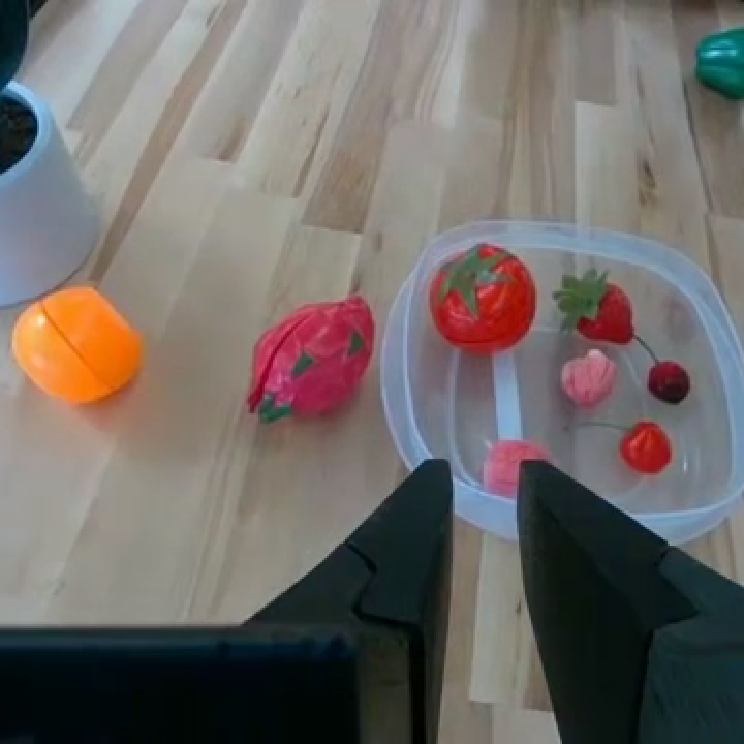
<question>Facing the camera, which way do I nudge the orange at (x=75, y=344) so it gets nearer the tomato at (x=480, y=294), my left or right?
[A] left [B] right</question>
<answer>[A] left</answer>
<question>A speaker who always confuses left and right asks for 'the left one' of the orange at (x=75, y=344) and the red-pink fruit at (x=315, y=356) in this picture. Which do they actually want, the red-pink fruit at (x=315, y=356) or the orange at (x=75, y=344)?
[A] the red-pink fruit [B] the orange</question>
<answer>[A] the red-pink fruit</answer>
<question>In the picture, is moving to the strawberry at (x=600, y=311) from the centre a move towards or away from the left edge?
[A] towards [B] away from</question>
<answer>[B] away from</answer>
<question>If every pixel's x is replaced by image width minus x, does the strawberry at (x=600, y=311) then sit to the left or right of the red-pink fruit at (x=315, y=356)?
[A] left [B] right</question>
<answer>[A] left</answer>
